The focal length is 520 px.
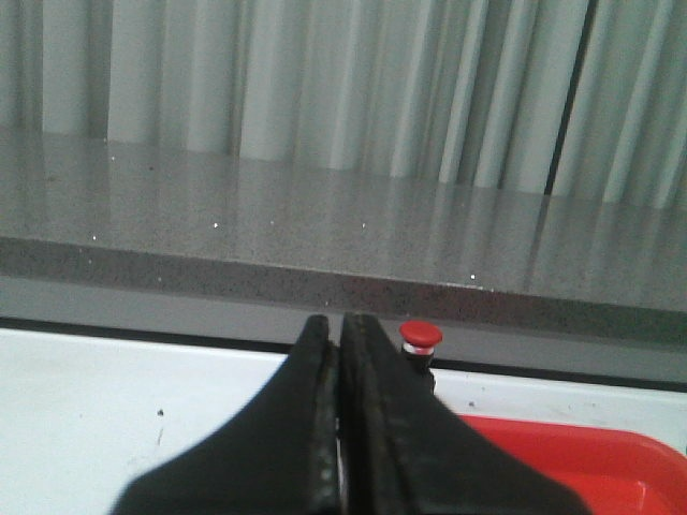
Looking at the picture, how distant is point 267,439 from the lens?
70mm

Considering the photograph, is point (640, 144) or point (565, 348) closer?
point (565, 348)

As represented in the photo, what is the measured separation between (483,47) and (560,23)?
6.15 inches

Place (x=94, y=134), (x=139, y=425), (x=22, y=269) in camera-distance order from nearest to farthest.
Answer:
(x=139, y=425) < (x=22, y=269) < (x=94, y=134)

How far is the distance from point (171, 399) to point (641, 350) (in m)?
0.481

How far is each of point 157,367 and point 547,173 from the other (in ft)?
3.177

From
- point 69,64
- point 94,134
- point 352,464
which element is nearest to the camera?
point 352,464

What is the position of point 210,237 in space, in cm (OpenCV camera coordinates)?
(-14.8, 0.5, 58.4)

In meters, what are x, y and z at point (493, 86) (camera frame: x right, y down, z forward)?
(0.320, -0.316, 1.135)

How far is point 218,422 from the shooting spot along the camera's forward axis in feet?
1.415

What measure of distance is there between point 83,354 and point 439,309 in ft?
1.148

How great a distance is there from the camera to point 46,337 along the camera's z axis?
20.78 inches

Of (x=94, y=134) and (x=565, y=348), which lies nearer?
(x=565, y=348)

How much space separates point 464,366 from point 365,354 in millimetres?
506

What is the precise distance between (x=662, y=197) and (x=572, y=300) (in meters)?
0.829

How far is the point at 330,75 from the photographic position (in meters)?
1.109

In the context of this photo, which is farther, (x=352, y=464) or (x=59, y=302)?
(x=59, y=302)

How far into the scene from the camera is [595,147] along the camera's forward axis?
1179 mm

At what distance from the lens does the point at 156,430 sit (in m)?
0.412

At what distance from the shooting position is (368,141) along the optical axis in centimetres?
117.0

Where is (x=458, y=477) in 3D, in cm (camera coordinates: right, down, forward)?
(1.3, 2.8, 6.2)

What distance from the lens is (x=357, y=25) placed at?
3.476ft

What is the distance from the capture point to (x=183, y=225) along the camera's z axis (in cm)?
61.5
